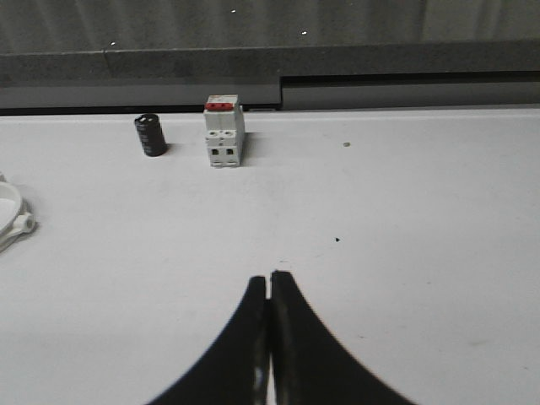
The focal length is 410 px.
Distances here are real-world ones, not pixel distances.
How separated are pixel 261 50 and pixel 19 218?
33.5 cm

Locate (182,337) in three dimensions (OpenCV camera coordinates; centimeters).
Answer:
(-6.5, 11.2, 32.3)

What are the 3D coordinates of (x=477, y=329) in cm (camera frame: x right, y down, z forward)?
(15.8, 10.2, 31.4)

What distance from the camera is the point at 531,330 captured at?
31.1 centimetres

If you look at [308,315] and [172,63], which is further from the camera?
[172,63]

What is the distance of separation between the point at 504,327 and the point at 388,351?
9.1 centimetres

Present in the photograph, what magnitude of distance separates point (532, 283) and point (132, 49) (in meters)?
0.511

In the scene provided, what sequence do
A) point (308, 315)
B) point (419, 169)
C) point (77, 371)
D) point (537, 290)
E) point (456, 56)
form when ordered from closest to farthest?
point (308, 315) → point (77, 371) → point (537, 290) → point (419, 169) → point (456, 56)

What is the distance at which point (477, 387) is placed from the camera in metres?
0.281

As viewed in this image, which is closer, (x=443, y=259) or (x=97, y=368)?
(x=97, y=368)

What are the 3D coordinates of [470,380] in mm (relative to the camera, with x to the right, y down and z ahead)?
(138, 128, 285)

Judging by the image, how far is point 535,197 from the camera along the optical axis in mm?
424

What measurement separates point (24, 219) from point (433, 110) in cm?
51.3

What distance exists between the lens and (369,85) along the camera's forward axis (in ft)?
1.882

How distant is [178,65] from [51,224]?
0.828ft

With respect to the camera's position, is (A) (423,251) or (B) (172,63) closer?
(A) (423,251)

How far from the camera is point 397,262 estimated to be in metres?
0.368

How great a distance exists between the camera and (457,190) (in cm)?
44.0

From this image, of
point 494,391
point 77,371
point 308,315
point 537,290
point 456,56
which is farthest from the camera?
point 456,56

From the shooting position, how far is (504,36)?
19.96 inches

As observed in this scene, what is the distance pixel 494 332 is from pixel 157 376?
0.817 ft

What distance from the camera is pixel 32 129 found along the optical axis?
59.5 centimetres

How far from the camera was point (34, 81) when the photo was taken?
58.1 centimetres
